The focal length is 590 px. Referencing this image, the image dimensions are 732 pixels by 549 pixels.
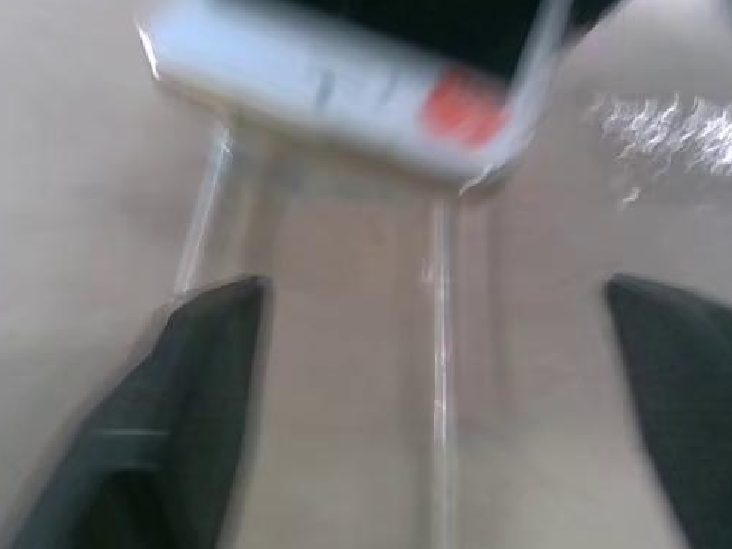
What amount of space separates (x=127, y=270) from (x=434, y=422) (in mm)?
71

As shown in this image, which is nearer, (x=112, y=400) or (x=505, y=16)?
(x=112, y=400)

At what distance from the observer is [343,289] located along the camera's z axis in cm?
12.9

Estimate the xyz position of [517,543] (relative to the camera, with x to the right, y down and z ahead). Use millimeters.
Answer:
(28, 50, 106)

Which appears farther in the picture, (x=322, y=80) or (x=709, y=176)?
(x=709, y=176)

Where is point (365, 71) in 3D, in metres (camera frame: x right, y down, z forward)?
(0.000, -0.036, 0.103)

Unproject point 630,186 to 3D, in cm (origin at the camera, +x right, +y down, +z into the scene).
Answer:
(7.8, -2.6, 16.8)

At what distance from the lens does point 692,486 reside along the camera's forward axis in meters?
0.073

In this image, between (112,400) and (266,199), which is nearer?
(112,400)

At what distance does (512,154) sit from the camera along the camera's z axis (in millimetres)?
100

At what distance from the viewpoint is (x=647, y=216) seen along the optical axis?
161mm

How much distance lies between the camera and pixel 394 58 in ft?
0.348

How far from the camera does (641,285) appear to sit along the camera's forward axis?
0.312ft

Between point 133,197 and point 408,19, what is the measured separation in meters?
0.071

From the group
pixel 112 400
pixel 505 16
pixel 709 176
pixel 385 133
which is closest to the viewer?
pixel 112 400

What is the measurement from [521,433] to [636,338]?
0.036m

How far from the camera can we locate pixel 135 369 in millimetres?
69

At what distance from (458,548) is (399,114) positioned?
78 mm

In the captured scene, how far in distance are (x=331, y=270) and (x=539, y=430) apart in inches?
2.21

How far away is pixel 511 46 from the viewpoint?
0.370ft

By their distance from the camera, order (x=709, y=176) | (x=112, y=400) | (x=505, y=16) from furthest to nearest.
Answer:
1. (x=709, y=176)
2. (x=505, y=16)
3. (x=112, y=400)

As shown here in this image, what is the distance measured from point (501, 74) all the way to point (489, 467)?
3.00 inches

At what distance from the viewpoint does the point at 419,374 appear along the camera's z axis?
0.122 metres
